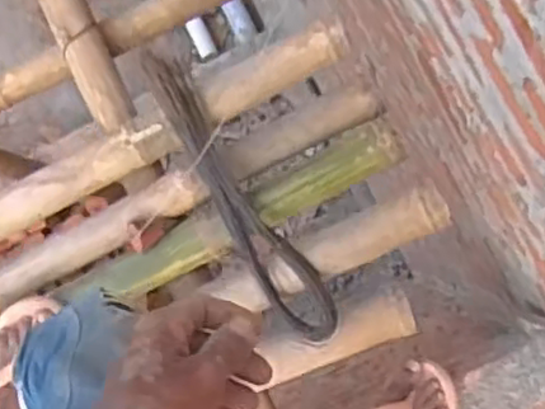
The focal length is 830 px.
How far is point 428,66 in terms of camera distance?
1.203 meters

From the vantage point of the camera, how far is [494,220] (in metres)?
1.241

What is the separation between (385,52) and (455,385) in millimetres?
584

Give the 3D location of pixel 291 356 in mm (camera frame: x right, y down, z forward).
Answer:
(24, 197, 1085)

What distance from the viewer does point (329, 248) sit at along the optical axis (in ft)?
3.573

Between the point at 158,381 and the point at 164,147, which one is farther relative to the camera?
the point at 164,147

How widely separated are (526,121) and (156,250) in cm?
49.6

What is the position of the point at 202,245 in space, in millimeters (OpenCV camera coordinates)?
(-91, 53, 1075)

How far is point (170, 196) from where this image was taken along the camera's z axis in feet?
3.619

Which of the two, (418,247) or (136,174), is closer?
(136,174)

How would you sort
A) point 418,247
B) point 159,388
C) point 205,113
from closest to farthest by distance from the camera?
point 159,388
point 205,113
point 418,247

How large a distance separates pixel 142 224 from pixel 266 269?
169 millimetres

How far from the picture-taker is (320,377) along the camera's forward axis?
5.953 ft

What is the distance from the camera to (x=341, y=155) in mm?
1080

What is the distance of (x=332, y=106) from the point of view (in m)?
1.074

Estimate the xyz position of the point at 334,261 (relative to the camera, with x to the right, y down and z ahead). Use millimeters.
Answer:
(80, 73, 1085)

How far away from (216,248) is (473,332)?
65.6 cm

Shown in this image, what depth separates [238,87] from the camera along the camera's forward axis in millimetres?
1059

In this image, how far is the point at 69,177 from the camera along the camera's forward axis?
1.098 meters

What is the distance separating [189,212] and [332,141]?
0.683 ft

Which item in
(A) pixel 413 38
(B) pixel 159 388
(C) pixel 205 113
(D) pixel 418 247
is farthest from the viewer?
(D) pixel 418 247

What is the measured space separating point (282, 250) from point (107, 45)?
42.9 centimetres

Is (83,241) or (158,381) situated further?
(83,241)
